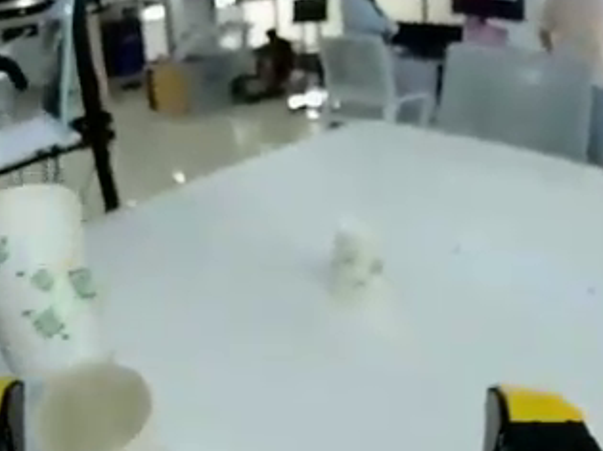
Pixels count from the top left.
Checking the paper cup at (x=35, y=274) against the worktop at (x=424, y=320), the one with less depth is the paper cup.
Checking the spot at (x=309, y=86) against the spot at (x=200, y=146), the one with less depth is the spot at (x=200, y=146).
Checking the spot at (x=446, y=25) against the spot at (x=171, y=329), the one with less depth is the spot at (x=171, y=329).
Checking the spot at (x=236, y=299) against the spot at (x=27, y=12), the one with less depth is the spot at (x=236, y=299).
